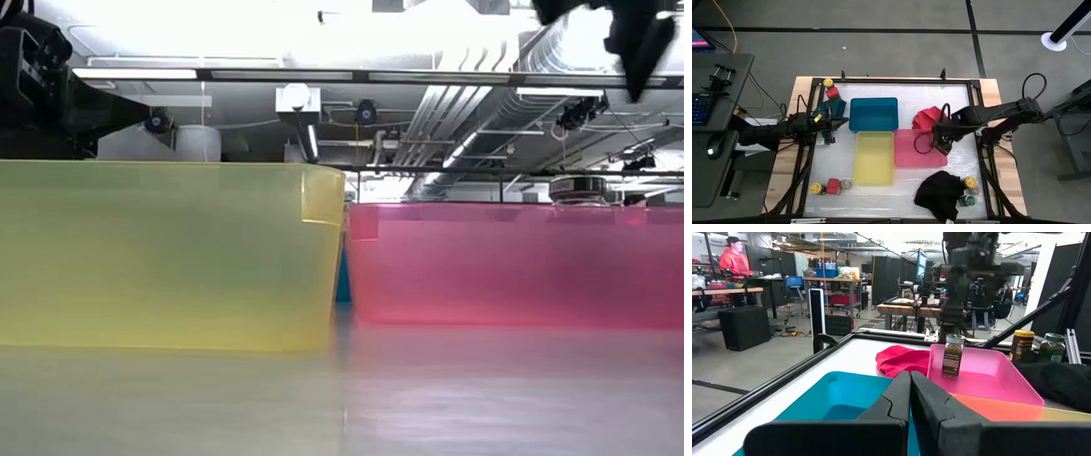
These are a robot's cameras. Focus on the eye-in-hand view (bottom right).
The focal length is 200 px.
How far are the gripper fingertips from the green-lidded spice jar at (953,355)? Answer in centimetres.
Estimated at 40.8 cm.

